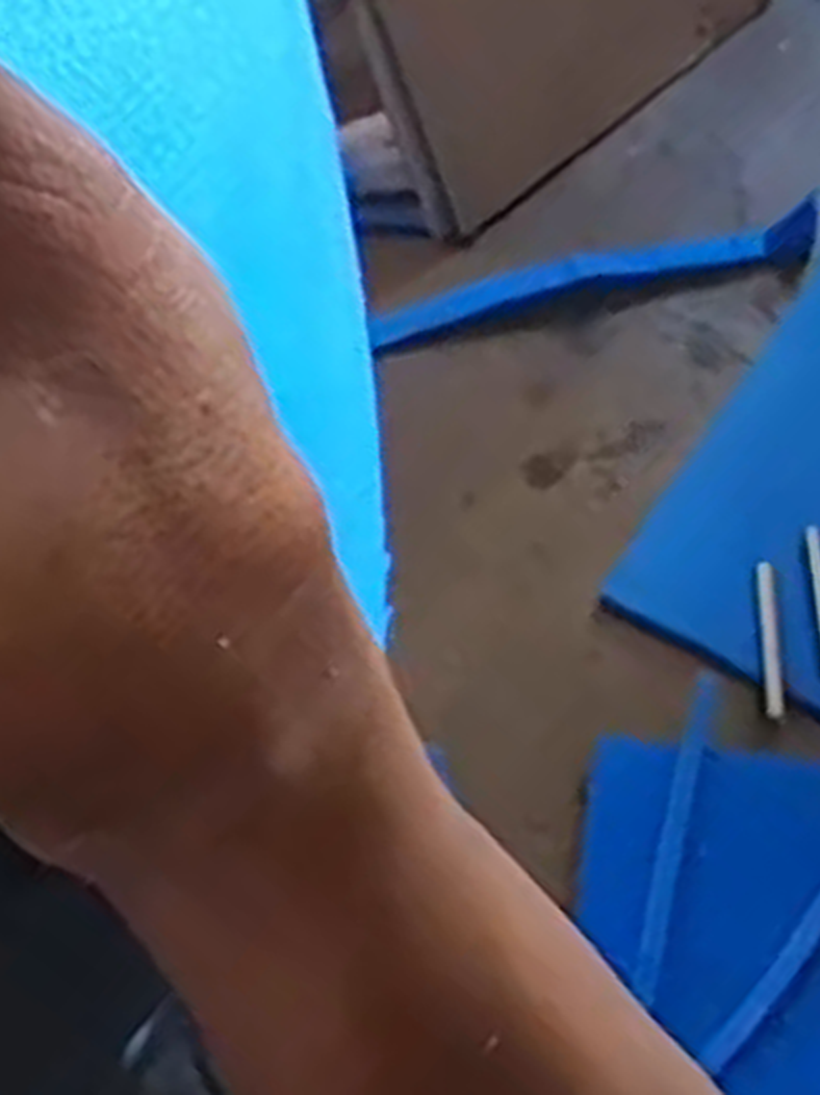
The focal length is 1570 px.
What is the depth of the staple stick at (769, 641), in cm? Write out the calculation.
Edge pixels: (764, 561), (775, 721)
True size ≈ 11.0 cm
Apparent size = sqrt((775 - 764)^2 + (721 - 561)^2) = 160 px
Distance = focal length * true size / apparent size = 1570 * 11.0 / 160 = 107.9 cm
